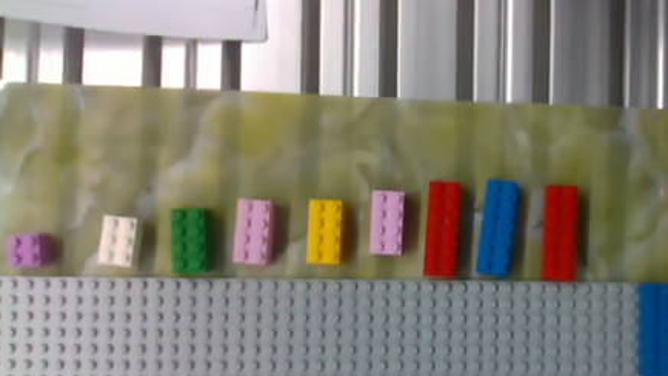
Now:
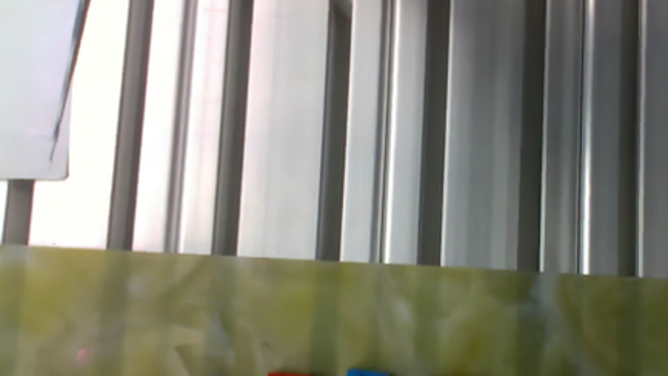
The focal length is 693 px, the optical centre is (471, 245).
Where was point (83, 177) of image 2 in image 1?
[279, 39]
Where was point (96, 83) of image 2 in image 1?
out of view
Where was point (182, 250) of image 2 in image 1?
[356, 94]
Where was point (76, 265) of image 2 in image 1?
[279, 105]
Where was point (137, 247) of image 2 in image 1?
[323, 90]
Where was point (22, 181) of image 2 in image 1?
[232, 41]
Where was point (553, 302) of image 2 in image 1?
[636, 130]
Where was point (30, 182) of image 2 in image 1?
[238, 43]
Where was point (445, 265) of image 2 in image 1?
[552, 102]
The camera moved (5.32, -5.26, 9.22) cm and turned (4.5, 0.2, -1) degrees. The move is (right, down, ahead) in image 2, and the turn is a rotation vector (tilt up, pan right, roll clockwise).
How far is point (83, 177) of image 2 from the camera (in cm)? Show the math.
In image 1: (279, 39)
Lens distortion: small
With the camera's turn undone = (279, 39) rotated by (-4.5, -0.2, 1) degrees = (283, 94)
Disparity in x = 283 − 83 = 200 px
Pixels from centre = 283 − 471 = -188 px
Depth = (focal length × move right − pixels from centre × move ahead) / disparity = (693 × 5.32 − (-188) × 9.22) / 200 = (3686.76 − (-1733.36)) / 200 = 5420.12 / 200 = 27.1 cm
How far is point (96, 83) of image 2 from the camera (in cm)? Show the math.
In image 1: out of view, so can't triangulate
Estimated depth ≈ 27.7 cm
